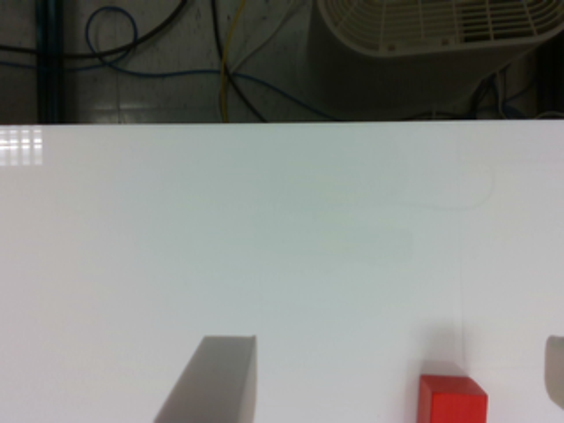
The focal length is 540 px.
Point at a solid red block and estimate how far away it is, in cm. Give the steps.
Pixel: (450, 399)
Endpoints: (420, 399), (487, 399)
Size in pixels = 487 - 420 = 67 px
True size ≈ 3.4 cm
Distance = focal length × true size / size in pixels = 540 × 3.4 / 67 = 27.4 cm
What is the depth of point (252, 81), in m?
1.212
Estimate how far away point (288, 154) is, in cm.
30.4
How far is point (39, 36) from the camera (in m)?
1.200
